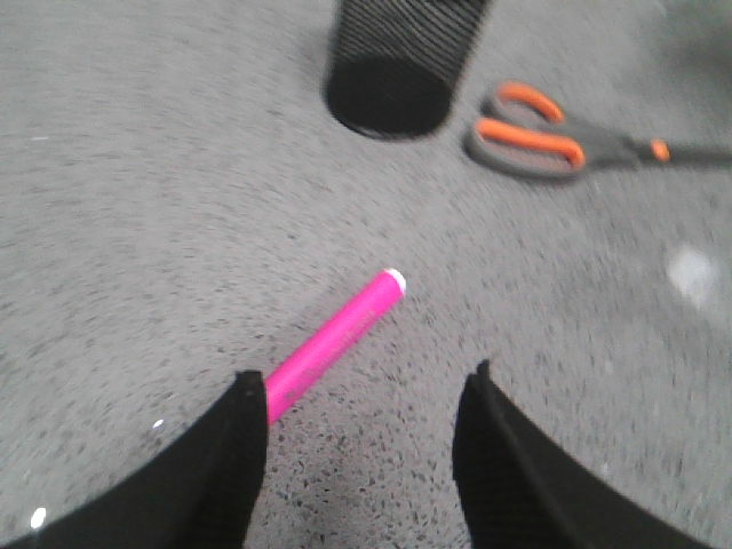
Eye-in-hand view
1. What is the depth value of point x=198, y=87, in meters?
It's roughly 0.341 meters from the lens.
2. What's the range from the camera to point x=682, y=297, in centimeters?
Somewhere near 28.6 centimeters.
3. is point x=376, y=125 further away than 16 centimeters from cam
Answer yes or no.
yes
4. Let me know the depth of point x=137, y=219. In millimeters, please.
About 279 millimeters.
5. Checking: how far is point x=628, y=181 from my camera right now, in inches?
Roughly 13.0 inches from the viewpoint.
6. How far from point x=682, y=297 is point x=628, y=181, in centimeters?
approx 7.9 centimeters
